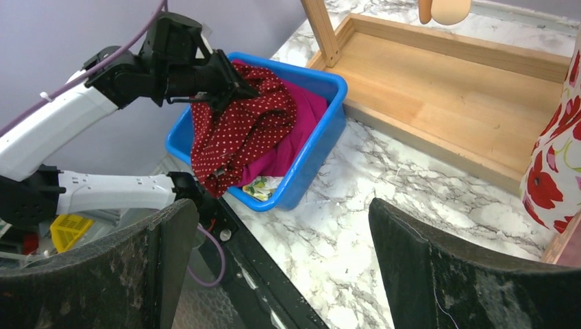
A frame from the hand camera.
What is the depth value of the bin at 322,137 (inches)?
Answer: That's 23.1 in.
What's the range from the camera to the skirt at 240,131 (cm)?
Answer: 56.4 cm, roughly.
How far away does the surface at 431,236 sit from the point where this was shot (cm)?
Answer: About 9.2 cm.
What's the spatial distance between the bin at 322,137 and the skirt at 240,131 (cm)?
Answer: My estimate is 15.8 cm.
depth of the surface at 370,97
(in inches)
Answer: The depth is 26.8 in.
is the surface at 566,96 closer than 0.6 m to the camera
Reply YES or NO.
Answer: YES
